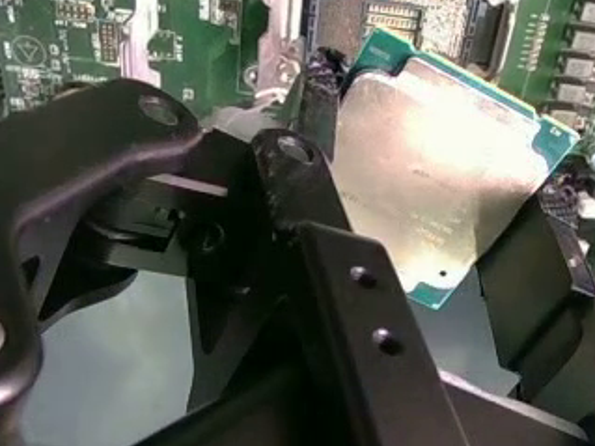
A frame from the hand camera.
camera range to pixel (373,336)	8.0 cm.
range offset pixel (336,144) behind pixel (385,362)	6.2 cm.
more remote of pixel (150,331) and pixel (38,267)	Pixel (150,331).
